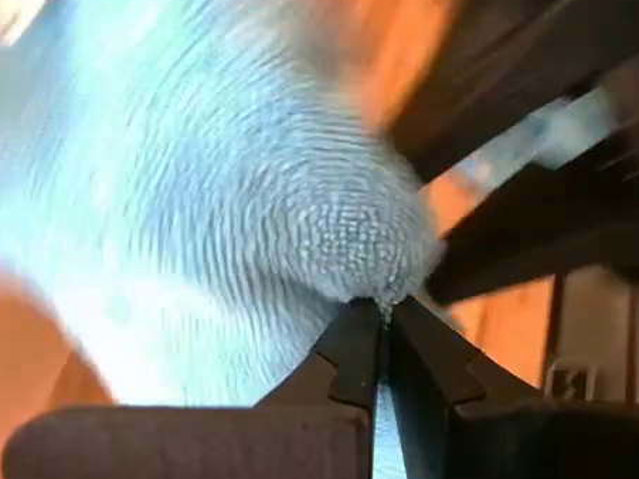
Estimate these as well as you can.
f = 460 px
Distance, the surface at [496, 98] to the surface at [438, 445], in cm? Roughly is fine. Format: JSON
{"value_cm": 7}
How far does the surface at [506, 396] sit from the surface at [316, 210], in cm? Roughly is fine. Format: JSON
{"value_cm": 6}
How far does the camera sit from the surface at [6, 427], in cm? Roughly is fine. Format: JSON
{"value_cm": 26}
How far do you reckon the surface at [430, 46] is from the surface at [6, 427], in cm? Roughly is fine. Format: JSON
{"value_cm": 51}
